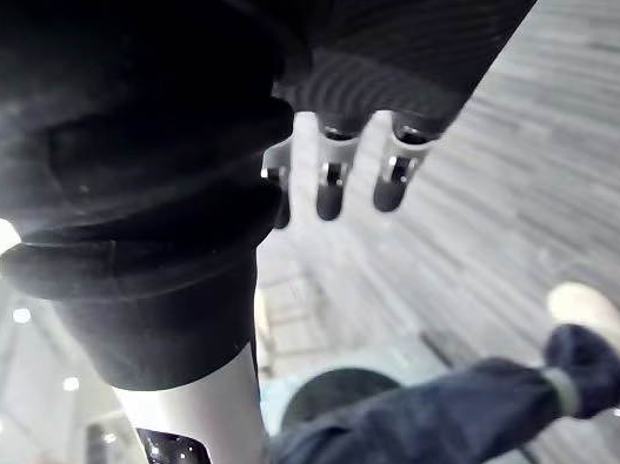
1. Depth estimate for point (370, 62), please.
0.095 m from the camera.
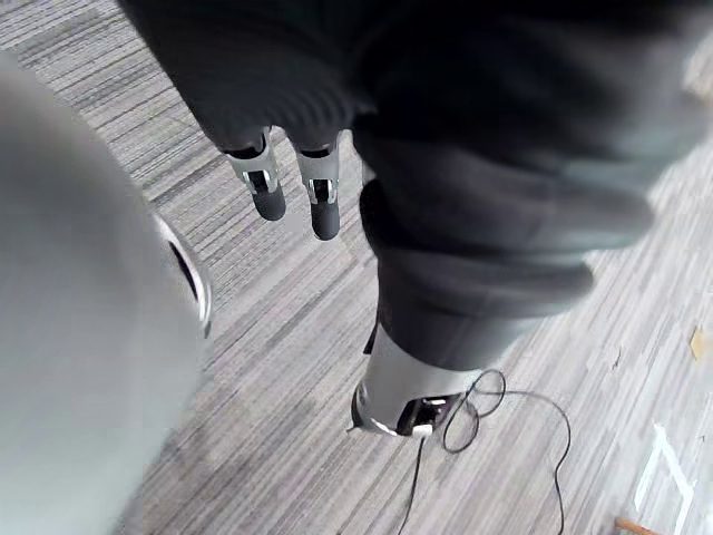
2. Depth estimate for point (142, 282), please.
0.118 m from the camera.
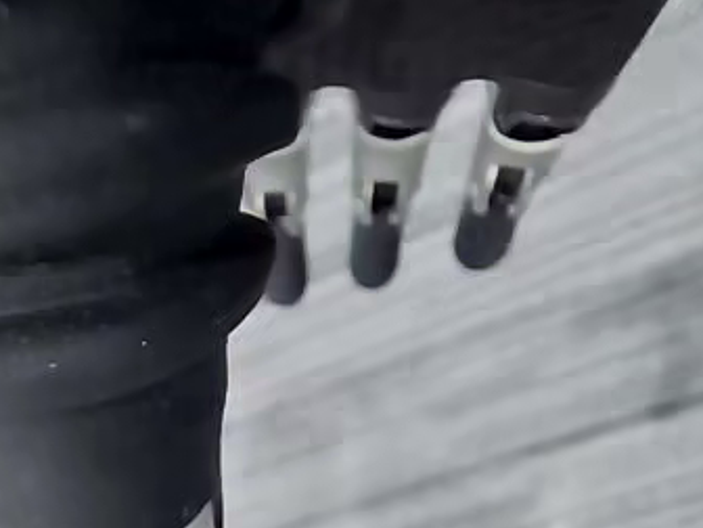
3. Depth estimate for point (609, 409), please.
0.505 m from the camera.
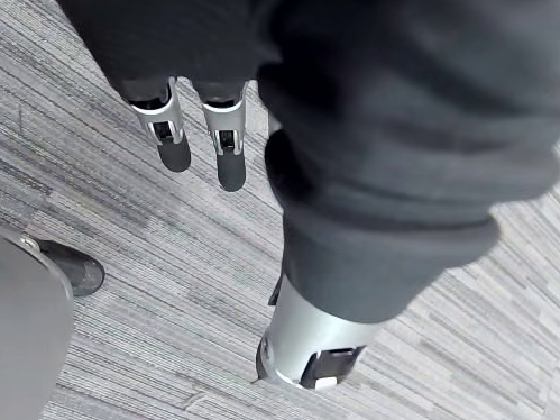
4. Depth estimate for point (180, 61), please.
0.098 m from the camera.
